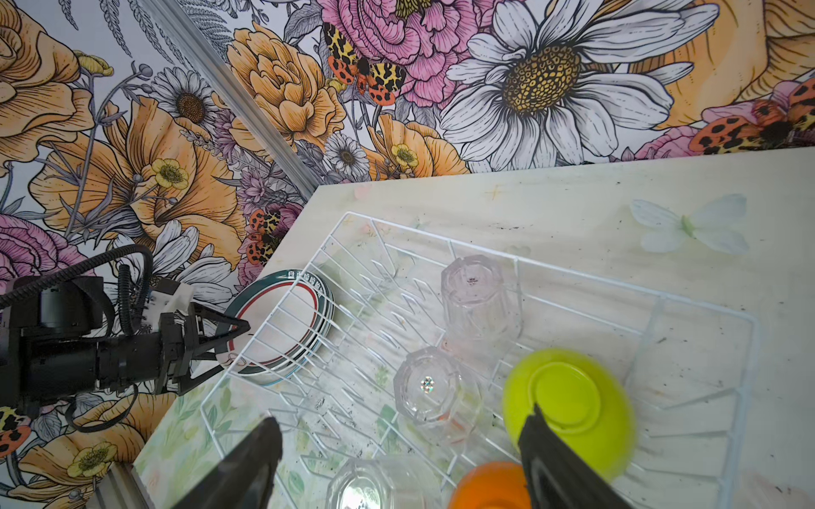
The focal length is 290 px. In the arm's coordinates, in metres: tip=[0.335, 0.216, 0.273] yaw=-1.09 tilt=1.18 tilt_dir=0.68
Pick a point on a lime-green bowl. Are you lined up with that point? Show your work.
Lime-green bowl: at (558, 378)
Where the gripper would land, going straight down: (501, 479)
Offset right in the picture ≈ 0.064 m
Offset up in the picture ≈ 0.062 m
Picture right, in the arm's axes = (cos(yaw), sin(yaw)) = (cos(-1.09), sin(-1.09)) = (0.462, -0.887)
Picture up, in the arm's axes = (-sin(yaw), cos(yaw)) = (0.887, 0.462)
Move = offset right · picture right + offset up · picture up = 0.064 · (0.462, -0.887) + 0.062 · (0.887, 0.462) = (0.085, -0.028) m
Target = tip + move = (0.335, 0.216) + (0.085, -0.028) = (0.420, 0.188) m
Length of the move = √(0.085² + (-0.028)²) = 0.089 m
Lined up (within 0.02 m)? 0.089 ≥ 0.02, so no
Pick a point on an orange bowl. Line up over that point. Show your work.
Orange bowl: at (493, 485)
Where the gripper would land, going straight down: (501, 479)
Offset right in the picture ≈ -0.006 m
Offset up in the picture ≈ -0.003 m
Picture right, in the arm's axes = (cos(yaw), sin(yaw)) = (cos(-1.09), sin(-1.09)) = (0.462, -0.887)
Picture up, in the arm's axes = (-sin(yaw), cos(yaw)) = (0.887, 0.462)
Move = offset right · picture right + offset up · picture up = -0.006 · (0.462, -0.887) + (-0.003) · (0.887, 0.462) = (-0.005, 0.004) m
Target = tip + move = (0.335, 0.216) + (-0.005, 0.004) = (0.330, 0.220) m
Length of the move = √((-0.005)² + 0.004²) = 0.006 m
Lined up already (within 0.02 m)? 0.006 < 0.02, so yes
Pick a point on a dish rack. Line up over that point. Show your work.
Dish rack: at (677, 347)
Where the gripper would land, going straight down: (501, 479)
Offset right in the picture ≈ 0.183 m
Offset up in the picture ≈ 0.100 m
Picture right, in the arm's axes = (cos(yaw), sin(yaw)) = (cos(-1.09), sin(-1.09)) = (0.462, -0.887)
Picture up, in the arm's axes = (-sin(yaw), cos(yaw)) = (0.887, 0.462)
Move = offset right · picture right + offset up · picture up = 0.183 · (0.462, -0.887) + 0.100 · (0.887, 0.462) = (0.173, -0.116) m
Target = tip + move = (0.335, 0.216) + (0.173, -0.116) = (0.508, 0.100) m
Length of the move = √(0.173² + (-0.116)²) = 0.208 m
Lined up already (within 0.02 m)? 0.208 ≥ 0.02, so no
